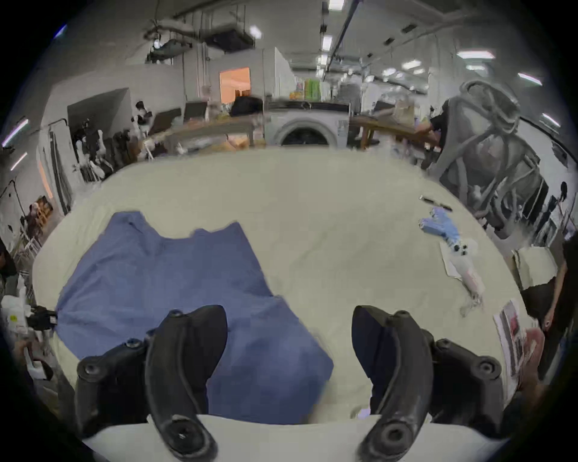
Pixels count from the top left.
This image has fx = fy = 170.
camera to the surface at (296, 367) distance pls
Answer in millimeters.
137 mm
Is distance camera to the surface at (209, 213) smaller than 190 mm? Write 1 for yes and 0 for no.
0
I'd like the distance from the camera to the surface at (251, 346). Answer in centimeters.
15 cm
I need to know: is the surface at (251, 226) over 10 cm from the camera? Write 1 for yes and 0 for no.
1
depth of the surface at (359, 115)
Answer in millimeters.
945 mm
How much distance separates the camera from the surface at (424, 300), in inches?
7 in
